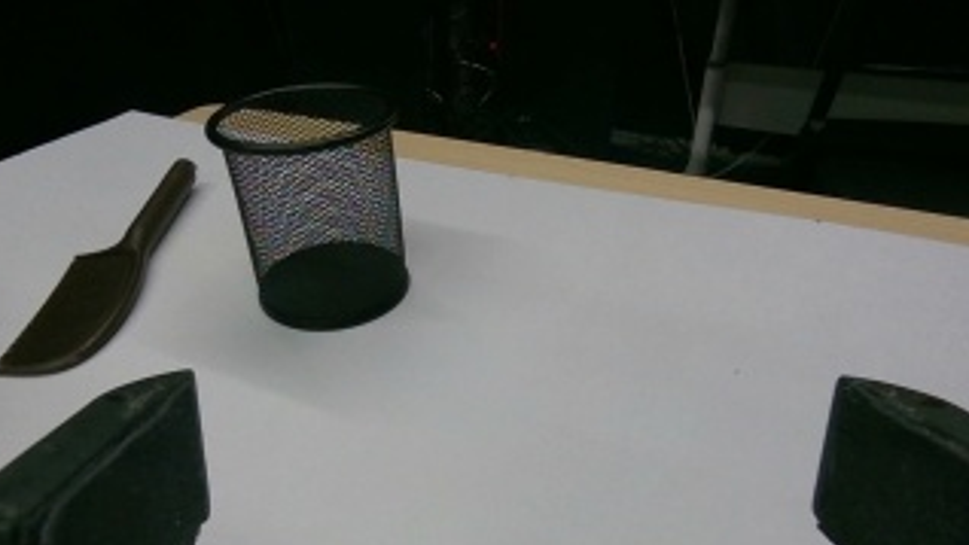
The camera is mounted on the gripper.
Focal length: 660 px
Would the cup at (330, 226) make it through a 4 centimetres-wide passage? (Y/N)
N.
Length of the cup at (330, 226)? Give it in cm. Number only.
12.7
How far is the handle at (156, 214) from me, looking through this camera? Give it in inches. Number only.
16.7
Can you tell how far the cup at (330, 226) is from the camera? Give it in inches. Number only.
12.1
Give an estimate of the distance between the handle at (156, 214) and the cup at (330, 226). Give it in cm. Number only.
17.9
